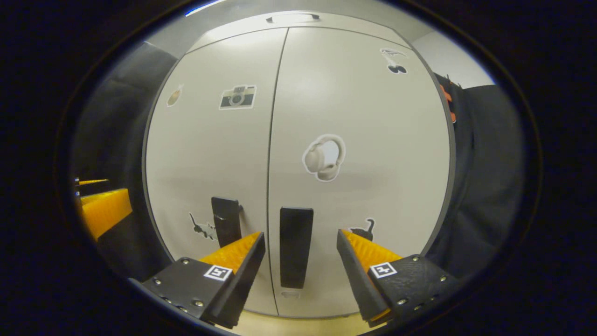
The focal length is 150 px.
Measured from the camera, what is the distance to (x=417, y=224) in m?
0.15

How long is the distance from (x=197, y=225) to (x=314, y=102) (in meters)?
0.24

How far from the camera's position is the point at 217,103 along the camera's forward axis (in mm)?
161

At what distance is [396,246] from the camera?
0.16 m

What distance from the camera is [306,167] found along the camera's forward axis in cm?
15.6

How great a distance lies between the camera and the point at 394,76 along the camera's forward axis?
0.476 feet

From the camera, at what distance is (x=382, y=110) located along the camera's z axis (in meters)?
0.15

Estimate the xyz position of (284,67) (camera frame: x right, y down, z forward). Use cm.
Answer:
(-2.1, -15.8, 15.4)

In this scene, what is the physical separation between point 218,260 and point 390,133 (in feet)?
0.72

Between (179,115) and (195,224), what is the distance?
0.20 metres

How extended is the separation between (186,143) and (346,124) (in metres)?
0.21

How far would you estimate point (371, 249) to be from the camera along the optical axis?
92 mm

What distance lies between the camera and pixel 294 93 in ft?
0.51

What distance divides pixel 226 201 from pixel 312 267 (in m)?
0.15

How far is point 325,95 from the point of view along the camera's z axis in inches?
6.00

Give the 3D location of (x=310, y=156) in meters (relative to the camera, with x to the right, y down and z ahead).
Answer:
(0.011, -0.019, 0.156)

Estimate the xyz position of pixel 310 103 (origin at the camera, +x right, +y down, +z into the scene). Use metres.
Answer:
(0.012, -0.088, 0.154)

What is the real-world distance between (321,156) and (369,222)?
0.348 feet
